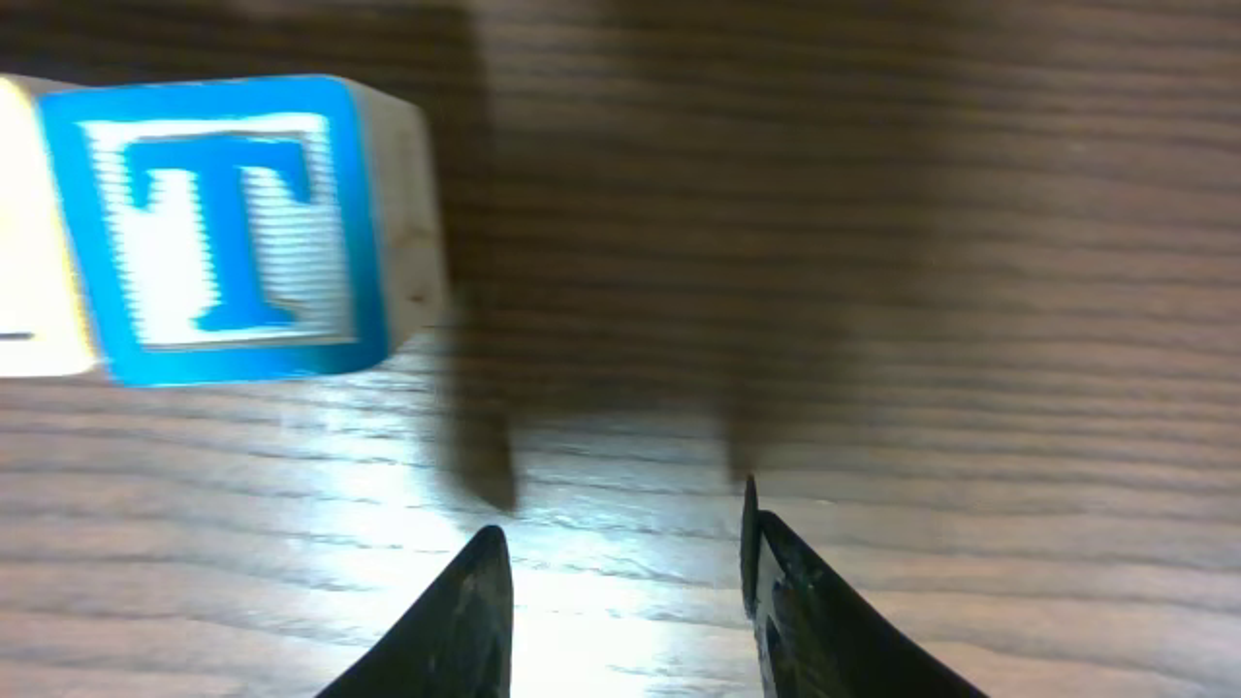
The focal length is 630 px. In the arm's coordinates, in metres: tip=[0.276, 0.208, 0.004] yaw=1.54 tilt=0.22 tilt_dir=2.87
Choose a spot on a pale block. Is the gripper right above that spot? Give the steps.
Pale block: pixel (30, 223)
Going straight down, the gripper lands at: (609, 530)
Offset right in the image ≈ -0.059 m
Offset up in the image ≈ 0.053 m
Image right, in the arm's axes = (cos(yaw), sin(yaw)) = (cos(1.54), sin(1.54)) = (0.031, 1.000)
Image up, in the arm's axes = (-sin(yaw), cos(yaw)) = (-1.000, 0.031)
Move = offset right × image right + offset up × image up = -0.059 × (0.031, 1.000) + 0.053 × (-1.000, 0.031) = (-0.055, -0.057) m
Target = tip + move = (0.276, 0.208) + (-0.055, -0.057) = (0.221, 0.151) m
Distance to move = √((-0.055)² + (-0.057)²) = 0.079 m
Lined up (within 0.02 m)? 0.079 ≥ 0.02, so no
